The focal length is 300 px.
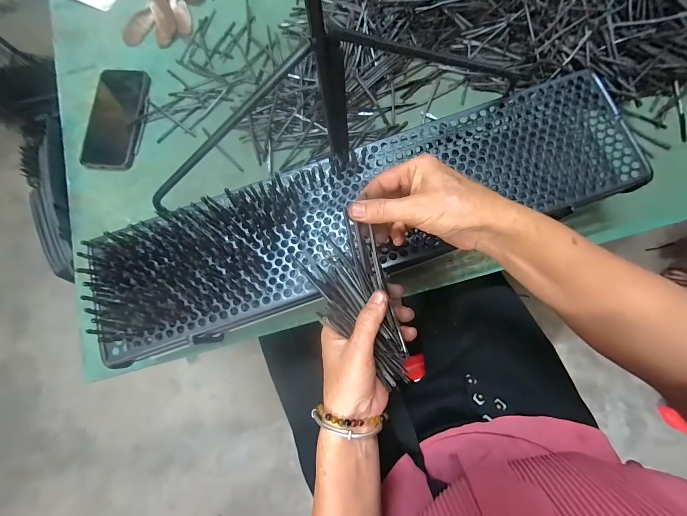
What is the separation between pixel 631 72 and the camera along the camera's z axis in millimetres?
400

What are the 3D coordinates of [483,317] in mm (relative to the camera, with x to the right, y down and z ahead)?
(195, 83, 416)

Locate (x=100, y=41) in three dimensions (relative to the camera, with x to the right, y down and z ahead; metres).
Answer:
(-0.401, -0.357, 0.495)

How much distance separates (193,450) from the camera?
3.127 ft

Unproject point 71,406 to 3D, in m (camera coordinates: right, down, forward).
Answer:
(-0.906, 0.496, 0.998)

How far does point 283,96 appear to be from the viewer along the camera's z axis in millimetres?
445

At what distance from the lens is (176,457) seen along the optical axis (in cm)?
95.1

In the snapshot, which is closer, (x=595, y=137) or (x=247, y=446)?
(x=595, y=137)

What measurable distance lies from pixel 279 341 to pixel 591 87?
55.6 cm

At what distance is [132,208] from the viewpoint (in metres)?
0.44

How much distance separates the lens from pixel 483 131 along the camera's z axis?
1.099 ft

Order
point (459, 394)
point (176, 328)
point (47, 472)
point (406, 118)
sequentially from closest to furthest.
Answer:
1. point (176, 328)
2. point (459, 394)
3. point (406, 118)
4. point (47, 472)

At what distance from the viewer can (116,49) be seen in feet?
1.61

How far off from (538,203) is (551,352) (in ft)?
0.79

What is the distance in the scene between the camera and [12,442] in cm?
99.4

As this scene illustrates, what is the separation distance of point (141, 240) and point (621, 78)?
24.99 inches

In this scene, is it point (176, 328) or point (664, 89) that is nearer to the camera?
point (176, 328)

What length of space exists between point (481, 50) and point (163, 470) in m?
1.34

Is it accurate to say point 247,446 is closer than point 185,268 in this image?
No

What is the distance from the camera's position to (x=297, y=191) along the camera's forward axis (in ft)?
1.09

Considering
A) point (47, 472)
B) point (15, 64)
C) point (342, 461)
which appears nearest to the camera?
point (342, 461)

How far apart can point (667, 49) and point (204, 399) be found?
127.4cm

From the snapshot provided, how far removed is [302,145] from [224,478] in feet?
3.45
